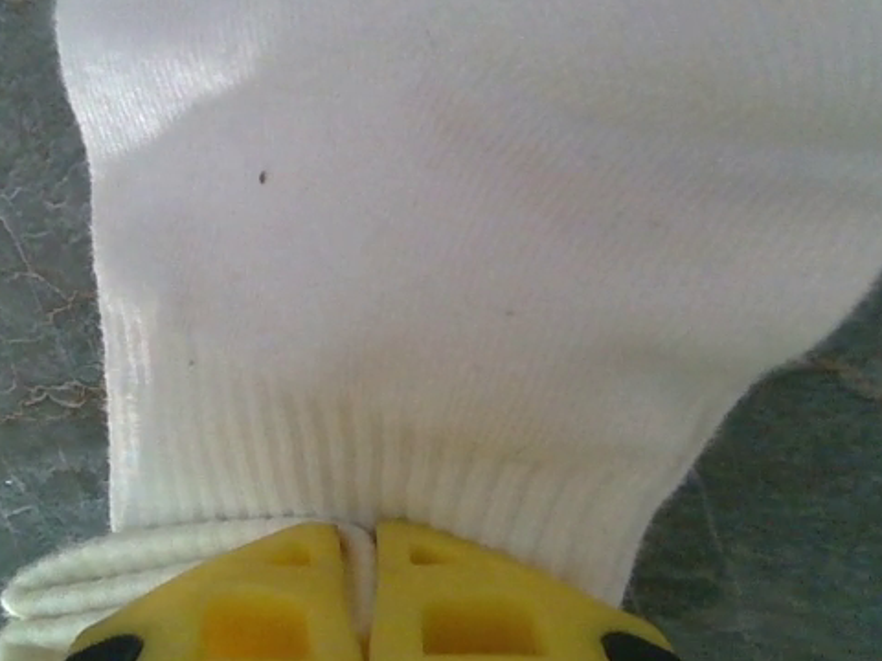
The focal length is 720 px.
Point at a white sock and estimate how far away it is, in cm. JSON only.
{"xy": [473, 180], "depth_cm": 7.4}
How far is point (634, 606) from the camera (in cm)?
8.6
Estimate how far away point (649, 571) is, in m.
0.084
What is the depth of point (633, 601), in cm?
8.6
